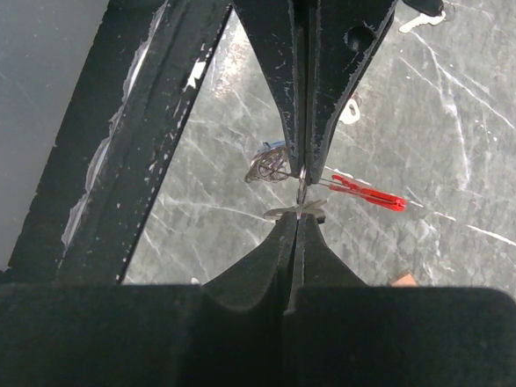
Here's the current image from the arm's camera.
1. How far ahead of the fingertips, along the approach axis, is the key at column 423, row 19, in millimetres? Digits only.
316
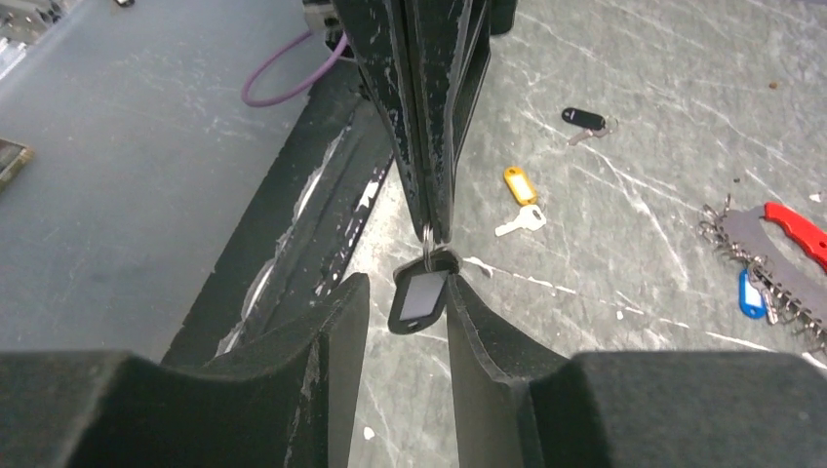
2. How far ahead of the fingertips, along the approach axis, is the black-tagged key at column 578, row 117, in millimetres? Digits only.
329
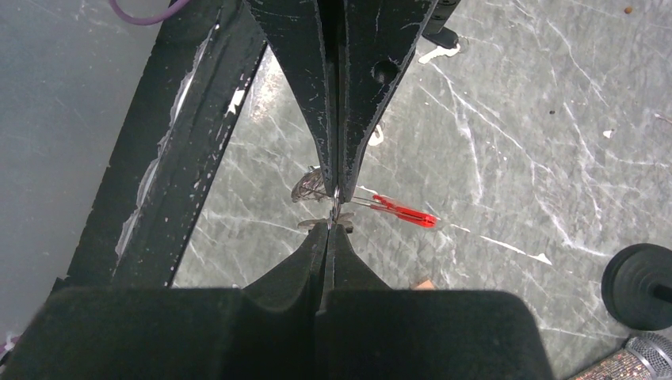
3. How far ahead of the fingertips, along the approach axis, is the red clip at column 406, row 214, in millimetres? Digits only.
167
